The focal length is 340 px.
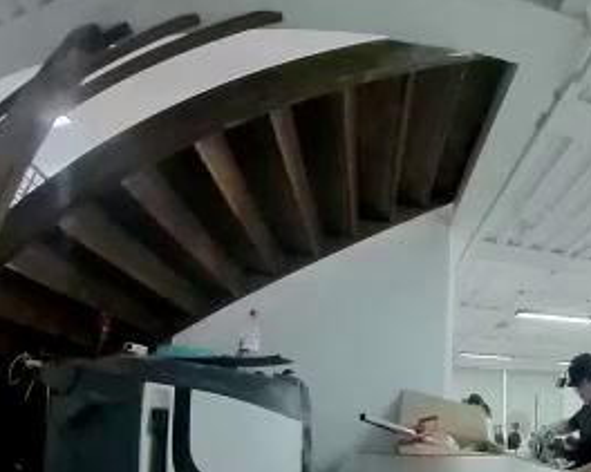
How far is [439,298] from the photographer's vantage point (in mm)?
2173

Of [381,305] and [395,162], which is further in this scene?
[381,305]

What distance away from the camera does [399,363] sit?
200.8cm

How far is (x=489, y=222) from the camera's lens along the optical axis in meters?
2.31

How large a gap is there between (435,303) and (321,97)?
1508 millimetres

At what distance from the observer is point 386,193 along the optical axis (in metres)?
2.11

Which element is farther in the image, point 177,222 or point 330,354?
point 330,354

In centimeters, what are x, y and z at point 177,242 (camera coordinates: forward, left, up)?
(164.7, 52.4, -1.8)

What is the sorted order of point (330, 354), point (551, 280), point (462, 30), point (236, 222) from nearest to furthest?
1. point (462, 30)
2. point (236, 222)
3. point (330, 354)
4. point (551, 280)

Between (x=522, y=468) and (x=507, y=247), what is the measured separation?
110.55 inches

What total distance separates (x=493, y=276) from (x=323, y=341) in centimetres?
248.8

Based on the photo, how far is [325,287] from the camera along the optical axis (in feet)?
7.44

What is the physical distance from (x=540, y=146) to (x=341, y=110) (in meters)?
1.11

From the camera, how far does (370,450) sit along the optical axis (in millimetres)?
1794

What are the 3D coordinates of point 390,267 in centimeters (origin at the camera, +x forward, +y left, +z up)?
(228.4, -63.0, -20.1)

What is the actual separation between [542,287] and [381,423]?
3.39 meters

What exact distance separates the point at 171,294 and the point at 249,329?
86.9 centimetres

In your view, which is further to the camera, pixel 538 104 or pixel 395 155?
pixel 395 155

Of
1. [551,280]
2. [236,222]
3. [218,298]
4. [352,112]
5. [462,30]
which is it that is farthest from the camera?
[551,280]

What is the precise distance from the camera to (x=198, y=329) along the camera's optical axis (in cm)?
227.0

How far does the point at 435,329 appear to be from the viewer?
81.95 inches

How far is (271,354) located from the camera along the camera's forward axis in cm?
213.4

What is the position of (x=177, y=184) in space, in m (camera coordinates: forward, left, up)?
(1.553, 0.490, 0.219)
